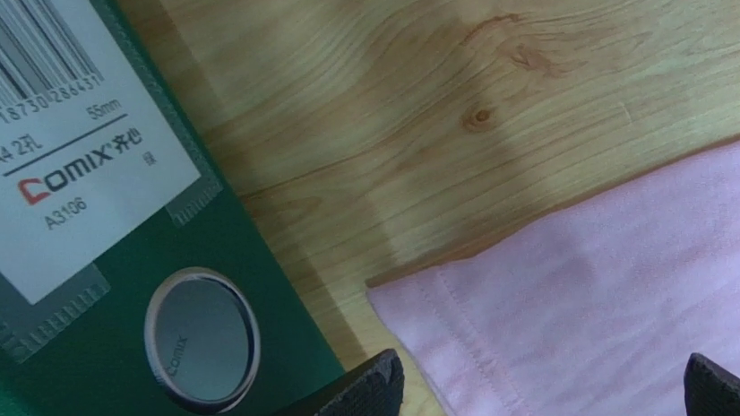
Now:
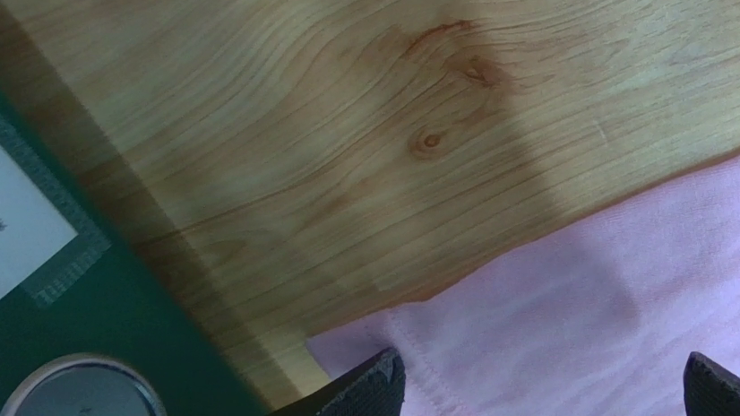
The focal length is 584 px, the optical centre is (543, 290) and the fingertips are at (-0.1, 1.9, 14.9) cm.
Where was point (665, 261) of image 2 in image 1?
[682, 231]
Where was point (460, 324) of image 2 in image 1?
[499, 282]
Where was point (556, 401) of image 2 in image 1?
[582, 361]
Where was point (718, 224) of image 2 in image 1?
[729, 199]
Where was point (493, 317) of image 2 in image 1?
[528, 277]
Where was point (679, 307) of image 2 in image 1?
[694, 276]
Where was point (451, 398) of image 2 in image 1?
[488, 352]
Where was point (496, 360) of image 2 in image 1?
[529, 318]
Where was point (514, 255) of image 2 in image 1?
[549, 219]
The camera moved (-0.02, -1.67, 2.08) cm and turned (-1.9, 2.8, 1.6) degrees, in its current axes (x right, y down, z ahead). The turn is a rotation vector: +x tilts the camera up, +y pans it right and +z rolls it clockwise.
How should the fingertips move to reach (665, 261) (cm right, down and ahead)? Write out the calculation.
In image 1: (682, 231)
Lens distortion: small
Without the rotation = (682, 231) rotated by (1.9, -2.8, -1.6) degrees = (651, 209)
Disparity in y = 209 - 261 = -52 px
Pixels from centre = 209 - 290 = -81 px
Depth = (focal length * move down - pixels from centre * move ahead) / disparity = (584 * (-1.67) - (-81) * 2.08) / (-52) = (-975.28 - (-168.48)) / (-52) = -806.8 / (-52) = 15.5 cm
Right of the camera = (x - centre x) * depth / focal length = (665 - 543) * 15.5 / 584 = 3.2 cm
Down from the camera = (y - centre y) * depth / focal length = (261 - 290) * 15.5 / 584 = -0.8 cm
Offset = (right, down, depth) - fingertips = (3.2, -0.8, 15.5) - (-0.1, 1.9, 14.9) = (3.3, -2.7, 0.6) cm
Is that point where the fingertips would close? no
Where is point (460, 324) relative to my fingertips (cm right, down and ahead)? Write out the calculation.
In image 1: (499, 282)
Lens distortion: small
Without the rotation = (499, 282) rotated by (1.9, -2.8, -1.6) degrees = (470, 264)
Disparity in y = 264 - 324 = -60 px
Pixels from centre = 264 - 290 = -26 px
Depth = (focal length * move down - pixels from centre * move ahead) / disparity = (584 * (-1.67) - (-26) * 2.08) / (-60) = (-975.28 - (-54.08)) / (-60) = -921.2 / (-60) = 15.4 cm
Right of the camera = (x - centre x) * depth / focal length = (460 - 543) * 15.4 / 584 = -2.2 cm
Down from the camera = (y - centre y) * depth / focal length = (324 - 290) * 15.4 / 584 = 0.9 cm
Offset = (right, down, depth) - fingertips = (-2.2, 0.9, 15.4) - (-0.1, 1.9, 14.9) = (-2.1, -1.0, 0.5) cm
Is that point where the fingertips would close? maybe
